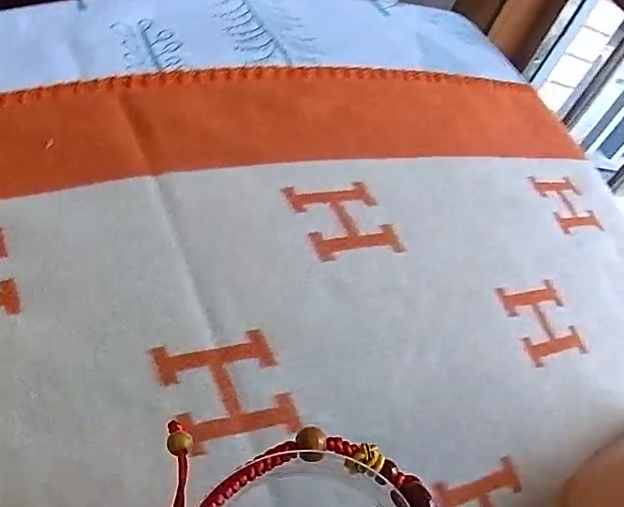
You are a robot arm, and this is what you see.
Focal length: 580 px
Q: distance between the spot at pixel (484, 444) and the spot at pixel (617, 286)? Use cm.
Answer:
17.5 centimeters
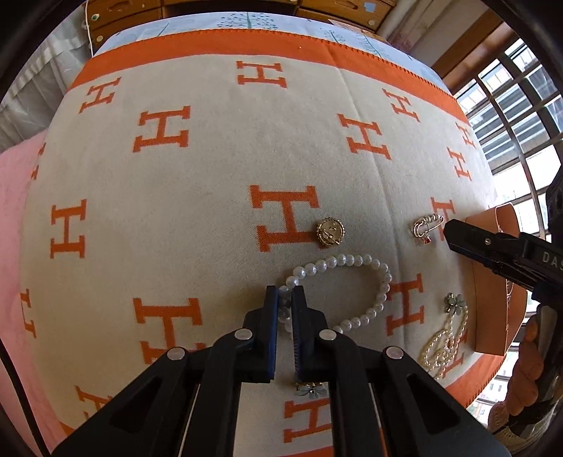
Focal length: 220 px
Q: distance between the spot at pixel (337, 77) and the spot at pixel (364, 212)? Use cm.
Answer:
16.0 centimeters
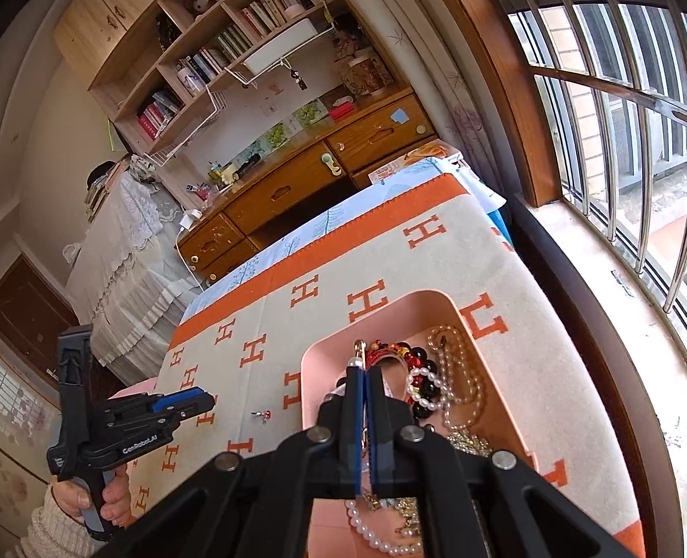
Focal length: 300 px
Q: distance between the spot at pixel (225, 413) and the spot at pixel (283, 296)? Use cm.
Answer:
18.3 centimeters
